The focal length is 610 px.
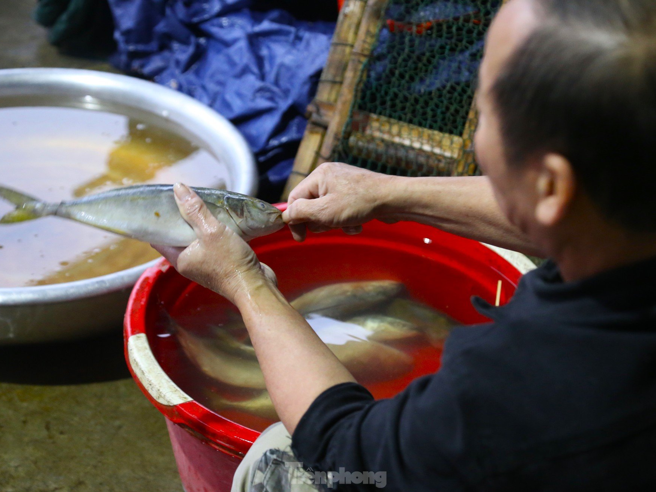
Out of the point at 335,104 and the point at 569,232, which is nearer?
the point at 569,232

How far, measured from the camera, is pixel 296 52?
425cm

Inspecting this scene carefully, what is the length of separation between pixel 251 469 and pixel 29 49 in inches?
218

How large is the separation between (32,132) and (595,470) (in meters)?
4.22

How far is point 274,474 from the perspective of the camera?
4.50 ft

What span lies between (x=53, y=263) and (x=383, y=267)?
5.57 ft

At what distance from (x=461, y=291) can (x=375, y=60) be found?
1.41 metres

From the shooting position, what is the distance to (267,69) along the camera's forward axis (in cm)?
428

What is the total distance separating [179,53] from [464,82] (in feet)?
8.29

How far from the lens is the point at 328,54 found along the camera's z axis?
3.75m

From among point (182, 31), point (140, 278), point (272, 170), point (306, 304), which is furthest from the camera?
point (182, 31)

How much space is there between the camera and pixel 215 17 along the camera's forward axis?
4715 millimetres

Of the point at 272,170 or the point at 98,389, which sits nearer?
the point at 98,389

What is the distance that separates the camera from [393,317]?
2639 mm

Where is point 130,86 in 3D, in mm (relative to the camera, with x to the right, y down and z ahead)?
(-1334, -1080, 4123)

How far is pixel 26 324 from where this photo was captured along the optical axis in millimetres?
2591

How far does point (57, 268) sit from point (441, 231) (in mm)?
1944

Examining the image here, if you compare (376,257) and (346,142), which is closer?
(376,257)

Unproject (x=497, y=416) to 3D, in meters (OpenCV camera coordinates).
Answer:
(0.25, 0.25, 0.90)

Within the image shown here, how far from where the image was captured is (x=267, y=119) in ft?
13.1

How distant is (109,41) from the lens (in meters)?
5.70

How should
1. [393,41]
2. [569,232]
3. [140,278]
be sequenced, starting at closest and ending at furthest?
1. [569,232]
2. [140,278]
3. [393,41]

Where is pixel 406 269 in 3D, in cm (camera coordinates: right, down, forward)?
(36, 11, 277)
